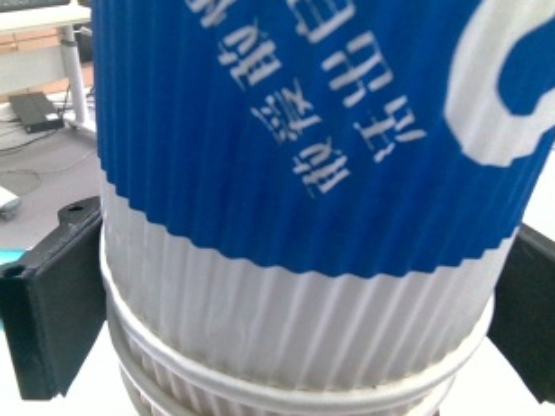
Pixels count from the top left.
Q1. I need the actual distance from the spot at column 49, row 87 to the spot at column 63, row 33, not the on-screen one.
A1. 2.6ft

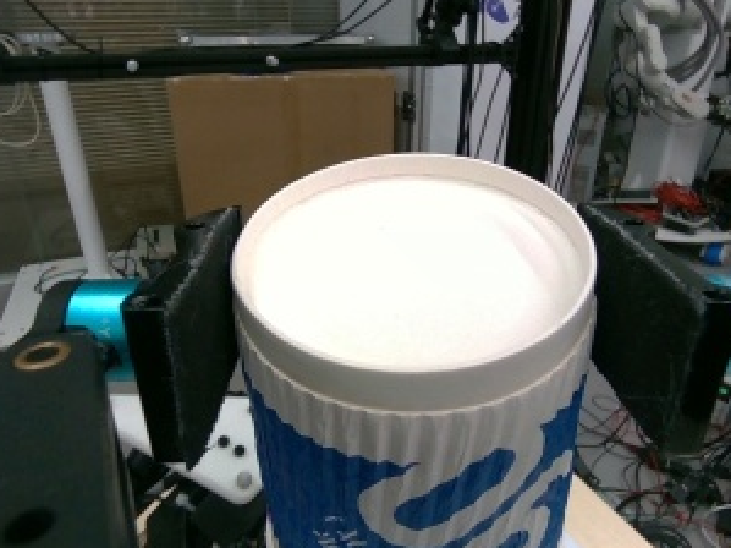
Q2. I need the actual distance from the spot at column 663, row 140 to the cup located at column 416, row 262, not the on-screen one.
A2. 9.8ft

